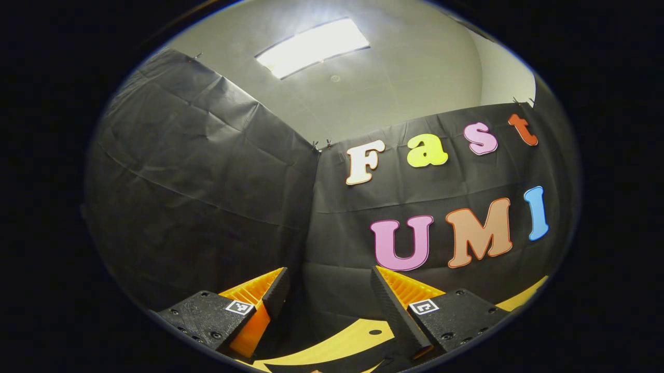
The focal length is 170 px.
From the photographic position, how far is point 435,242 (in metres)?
0.594

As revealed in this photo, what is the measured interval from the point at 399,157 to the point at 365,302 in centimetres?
90.9

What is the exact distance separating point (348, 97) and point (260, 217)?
166.1 centimetres

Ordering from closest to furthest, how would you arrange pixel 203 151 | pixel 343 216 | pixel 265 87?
pixel 203 151 → pixel 343 216 → pixel 265 87

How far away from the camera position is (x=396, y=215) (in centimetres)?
76.0

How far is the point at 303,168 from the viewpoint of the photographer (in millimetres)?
1063

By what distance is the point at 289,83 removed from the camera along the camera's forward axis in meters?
1.441

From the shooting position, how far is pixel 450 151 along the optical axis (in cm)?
72.2

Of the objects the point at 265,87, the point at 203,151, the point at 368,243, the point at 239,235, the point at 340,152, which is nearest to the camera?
the point at 203,151

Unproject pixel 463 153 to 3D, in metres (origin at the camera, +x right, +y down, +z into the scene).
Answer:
(0.720, -0.216, 0.668)

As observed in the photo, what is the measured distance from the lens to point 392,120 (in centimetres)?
111.4

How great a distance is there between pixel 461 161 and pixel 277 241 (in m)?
1.055

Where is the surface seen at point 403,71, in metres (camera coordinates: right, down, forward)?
(0.707, -1.304, 1.116)

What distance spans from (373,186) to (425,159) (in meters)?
0.347

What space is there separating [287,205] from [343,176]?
417mm

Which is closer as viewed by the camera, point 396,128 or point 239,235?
point 239,235

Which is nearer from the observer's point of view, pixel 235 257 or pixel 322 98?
pixel 235 257

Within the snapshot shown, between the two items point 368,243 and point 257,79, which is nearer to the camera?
point 368,243

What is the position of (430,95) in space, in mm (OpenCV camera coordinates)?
(762, -816, 908)

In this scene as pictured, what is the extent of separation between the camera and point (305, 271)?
2.760ft

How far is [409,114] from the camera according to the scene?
978 mm

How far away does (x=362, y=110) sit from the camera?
1.658m

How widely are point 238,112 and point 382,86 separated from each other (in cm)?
144.7
